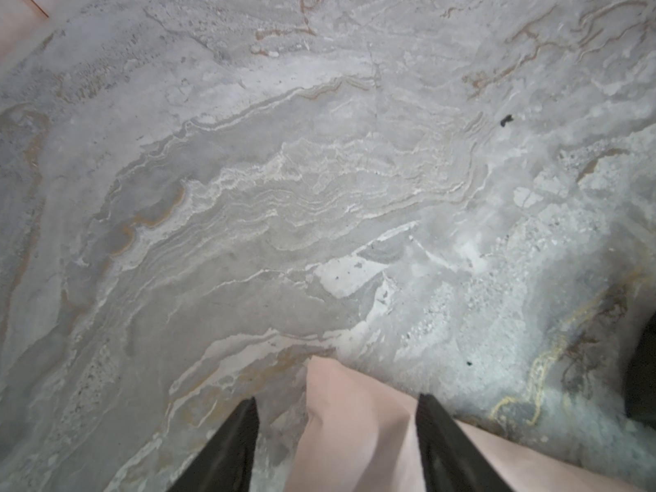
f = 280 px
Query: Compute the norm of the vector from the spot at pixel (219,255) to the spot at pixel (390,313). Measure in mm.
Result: Somewhere around 94 millimetres.
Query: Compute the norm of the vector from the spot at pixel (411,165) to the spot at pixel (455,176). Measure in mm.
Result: Somewhere around 26 millimetres.
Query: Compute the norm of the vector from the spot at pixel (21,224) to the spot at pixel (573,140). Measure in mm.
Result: Somewhere around 309 millimetres.
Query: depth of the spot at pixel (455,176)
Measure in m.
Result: It's 0.156 metres away.
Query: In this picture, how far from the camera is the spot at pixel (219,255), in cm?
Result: Around 14.7 centimetres.
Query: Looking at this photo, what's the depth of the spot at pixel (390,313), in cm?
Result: Around 14.2 centimetres.
